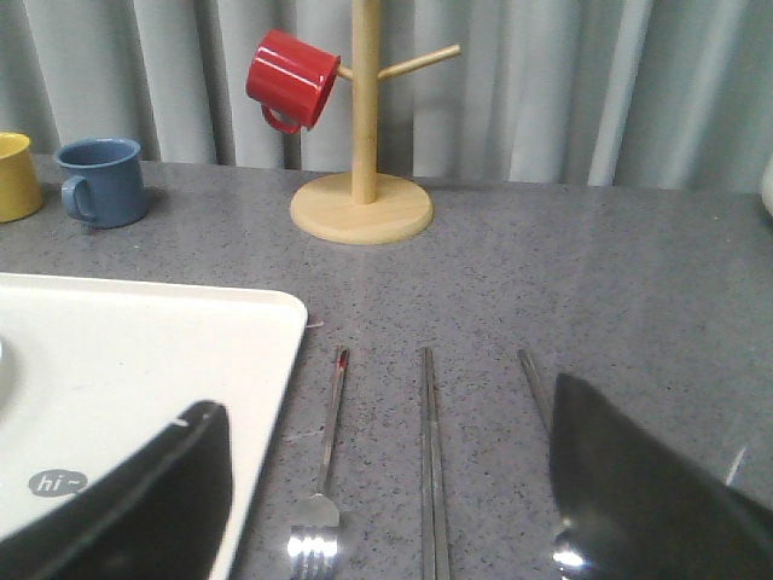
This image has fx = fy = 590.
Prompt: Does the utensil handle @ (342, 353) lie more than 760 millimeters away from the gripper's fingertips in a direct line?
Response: no

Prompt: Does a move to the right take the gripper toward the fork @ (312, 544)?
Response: no

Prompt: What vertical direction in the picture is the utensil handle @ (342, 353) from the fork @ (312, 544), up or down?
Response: up

